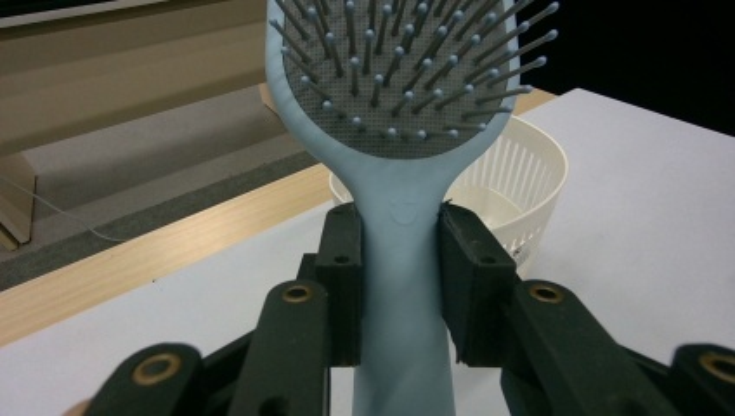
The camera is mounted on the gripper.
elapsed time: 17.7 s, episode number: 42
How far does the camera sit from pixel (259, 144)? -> approx. 1.84 m
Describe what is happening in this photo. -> A black two-jawed gripper is holding a light blue hairbrush upright by its handle, with the gray bristle pad facing the camera. Behind it, a white slotted basket sits on a white surface with a light wood edge. A dark area fills the upper right of the background.
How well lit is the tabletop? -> Fairly well lit, with soft, even light
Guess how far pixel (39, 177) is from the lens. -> approx. 1.70 m
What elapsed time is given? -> 17.7 s
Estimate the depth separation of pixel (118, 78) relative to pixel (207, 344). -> approx. 1.01 m
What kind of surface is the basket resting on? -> A flat white surface
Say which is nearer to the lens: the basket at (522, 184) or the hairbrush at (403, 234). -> the hairbrush
